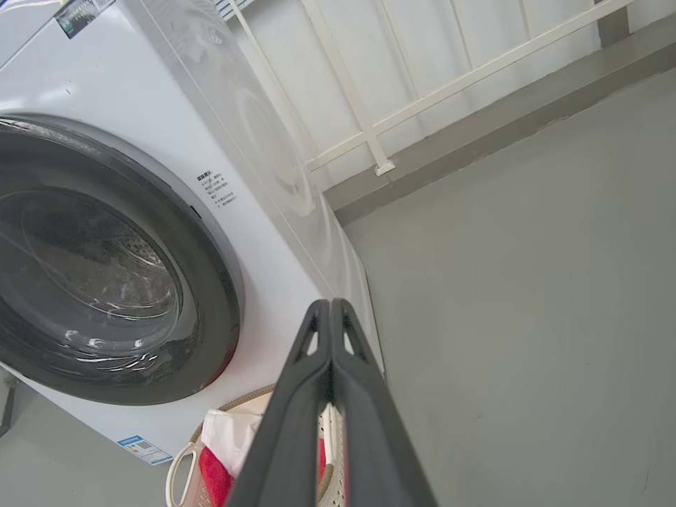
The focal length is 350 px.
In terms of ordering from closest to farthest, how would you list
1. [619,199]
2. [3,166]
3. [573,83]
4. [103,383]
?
[3,166]
[103,383]
[619,199]
[573,83]

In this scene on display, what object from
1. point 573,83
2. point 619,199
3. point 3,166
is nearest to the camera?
point 3,166

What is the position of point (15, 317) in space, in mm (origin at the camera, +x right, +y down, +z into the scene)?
(-528, 105, 515)

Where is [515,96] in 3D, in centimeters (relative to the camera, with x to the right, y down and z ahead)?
(65.7, -58.5, 131.1)

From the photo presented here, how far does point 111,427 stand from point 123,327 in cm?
25.8

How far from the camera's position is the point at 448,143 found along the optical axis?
1284mm

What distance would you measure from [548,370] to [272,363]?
43.1 centimetres

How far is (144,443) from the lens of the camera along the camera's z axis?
70.2 centimetres

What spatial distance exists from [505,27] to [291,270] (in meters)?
1.26

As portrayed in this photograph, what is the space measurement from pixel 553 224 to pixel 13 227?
1.01 m

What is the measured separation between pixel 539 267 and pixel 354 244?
1.873ft

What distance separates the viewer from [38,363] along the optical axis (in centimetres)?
53.3

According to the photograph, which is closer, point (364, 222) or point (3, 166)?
point (3, 166)

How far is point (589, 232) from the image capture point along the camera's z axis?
70.8 centimetres

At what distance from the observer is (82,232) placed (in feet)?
1.58

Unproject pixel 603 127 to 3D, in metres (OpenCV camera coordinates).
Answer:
(0.747, -0.357, 0.995)

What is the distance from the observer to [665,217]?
0.65 meters

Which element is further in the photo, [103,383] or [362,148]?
[362,148]

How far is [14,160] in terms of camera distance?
35.8cm

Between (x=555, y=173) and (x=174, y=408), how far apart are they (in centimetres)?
106.5

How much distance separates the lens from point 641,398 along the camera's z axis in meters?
0.44

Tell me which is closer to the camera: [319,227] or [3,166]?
[3,166]

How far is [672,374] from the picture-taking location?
1.470 feet
